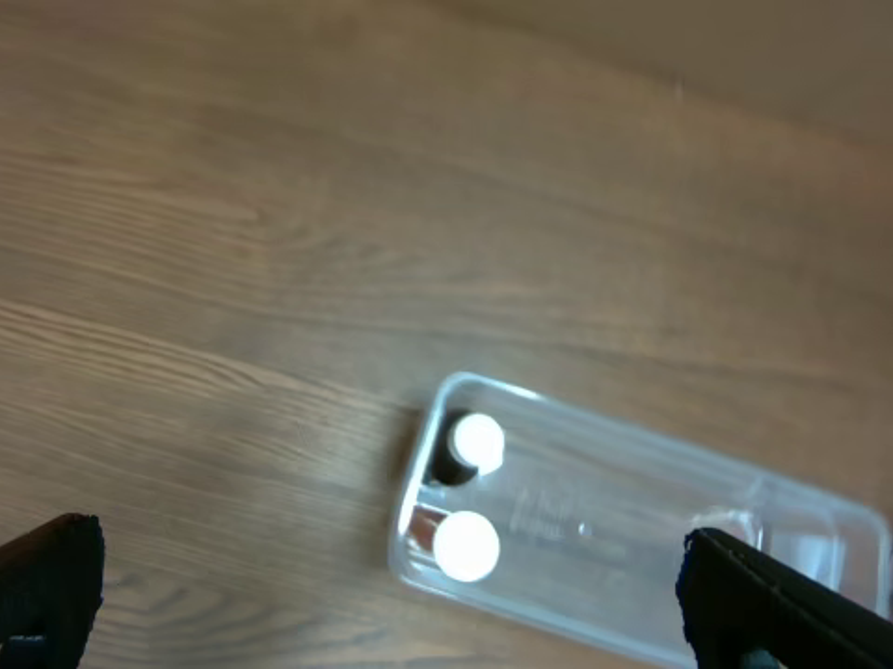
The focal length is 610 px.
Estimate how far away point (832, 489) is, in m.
0.50
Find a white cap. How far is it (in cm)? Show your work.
Pixel: (464, 537)
Edges: (450, 515), (481, 578)
Apparent span = √((481 - 450)² + (578 - 515)²) = 70 px
Actual span ≈ 3.6 cm
Depth = focal length × actual span / apparent span = 610 × 3.6 / 70 = 31.4 cm
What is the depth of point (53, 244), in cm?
45.3
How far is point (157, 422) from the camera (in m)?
0.43
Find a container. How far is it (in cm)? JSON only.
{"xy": [596, 491], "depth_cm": 47.3}
